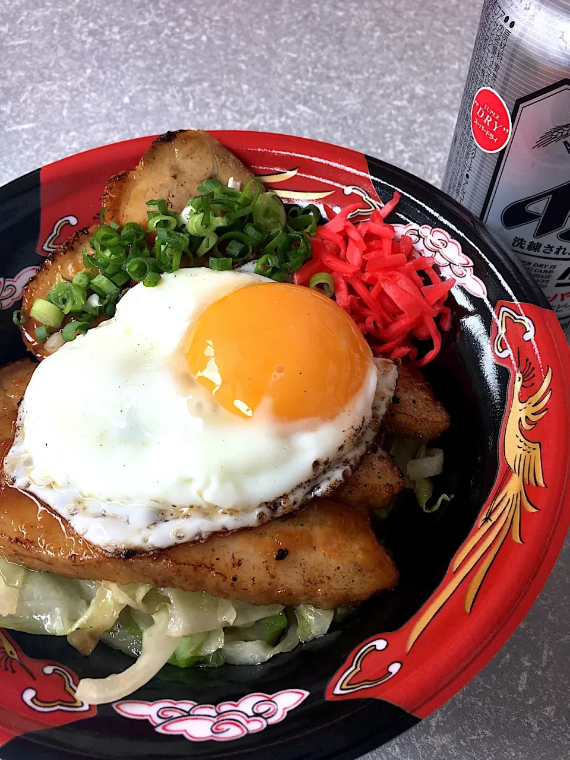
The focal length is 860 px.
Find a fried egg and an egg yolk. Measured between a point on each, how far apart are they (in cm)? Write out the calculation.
Fried egg: pixel (199, 411), depth ≈ 19.7 cm
Egg yolk: pixel (279, 352), depth ≈ 19.8 cm
Difference in the image plane ≈ 2.3 cm
Depth difference = 19.8 − 19.7 = 0.1 cm
Straight-line distance = √(difference in the image plane² + depth difference²) = √(2.3² + 0.1²) = 2.3 cm
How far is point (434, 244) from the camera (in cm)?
23.2
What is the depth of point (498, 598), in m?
0.181
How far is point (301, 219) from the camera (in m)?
0.244
